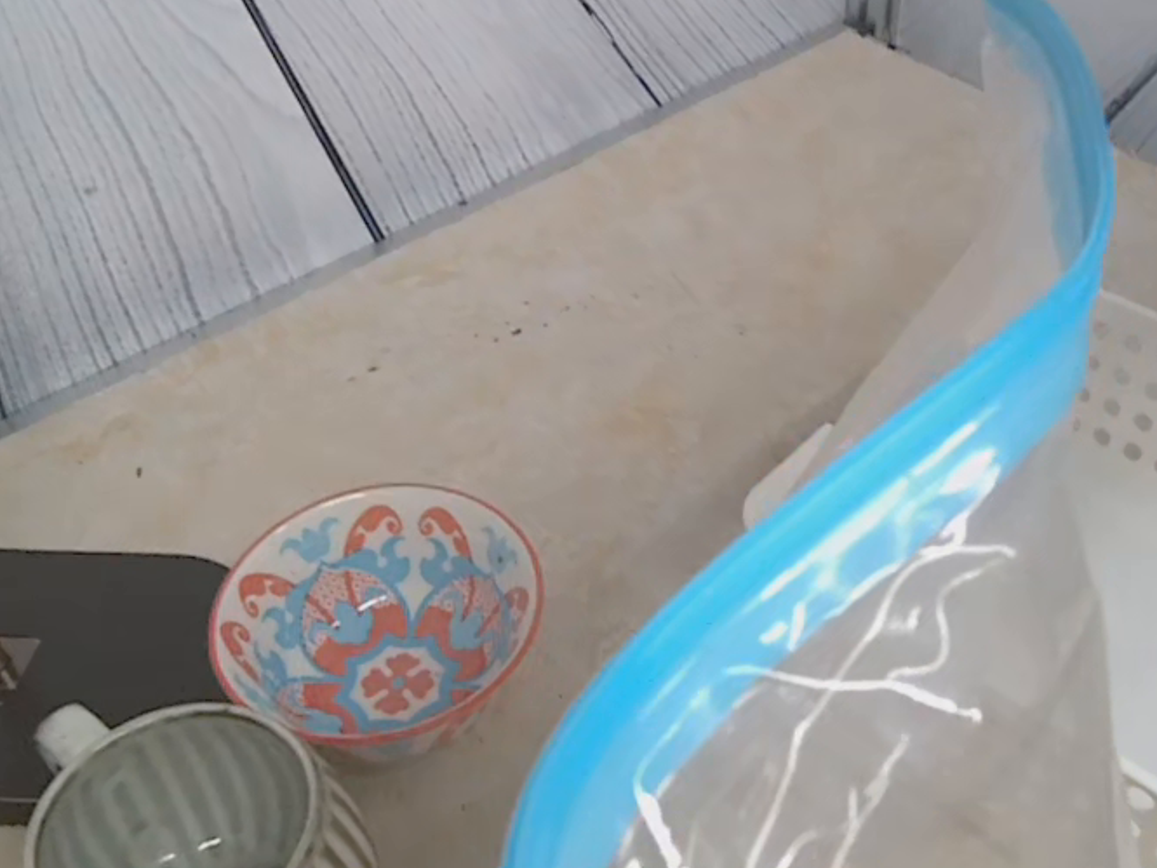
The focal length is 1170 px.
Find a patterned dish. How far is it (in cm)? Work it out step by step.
Pixel: (376, 616)
Edges: (254, 543), (503, 679)
Apparent size = sqrt((503 - 254)^2 + (679 - 543)^2) = 284 px
Actual size: about 10.8 cm
Depth = focal length * actual size / apparent size = 1170 * 10.8 / 284 = 44.5 cm
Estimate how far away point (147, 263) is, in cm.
61.7
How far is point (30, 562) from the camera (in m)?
0.478
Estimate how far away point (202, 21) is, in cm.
59.1
